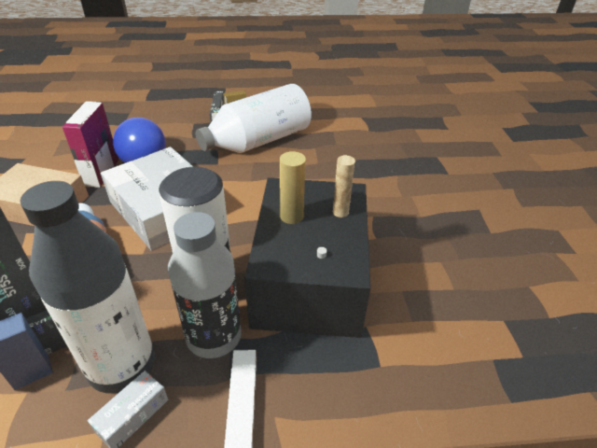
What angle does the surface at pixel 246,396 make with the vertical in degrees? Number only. 90
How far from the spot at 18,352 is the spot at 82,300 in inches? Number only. 4
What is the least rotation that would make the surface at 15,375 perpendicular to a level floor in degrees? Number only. 0
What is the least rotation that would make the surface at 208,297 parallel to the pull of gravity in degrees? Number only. 0
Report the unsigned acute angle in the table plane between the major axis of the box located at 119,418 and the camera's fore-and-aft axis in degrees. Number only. 37
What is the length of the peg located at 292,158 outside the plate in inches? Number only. 3
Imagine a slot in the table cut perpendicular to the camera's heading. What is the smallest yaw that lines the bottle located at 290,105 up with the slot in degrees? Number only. 38
